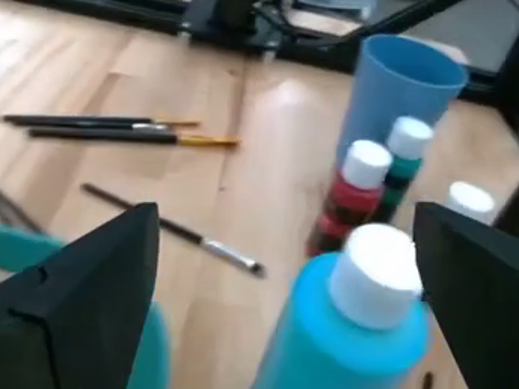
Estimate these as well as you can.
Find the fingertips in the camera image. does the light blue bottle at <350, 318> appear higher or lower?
lower
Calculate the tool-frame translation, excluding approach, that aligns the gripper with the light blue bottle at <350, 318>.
right: 1.0 inches and down: 2.1 inches
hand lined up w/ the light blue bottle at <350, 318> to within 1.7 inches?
nope
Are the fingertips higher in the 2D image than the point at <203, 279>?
yep
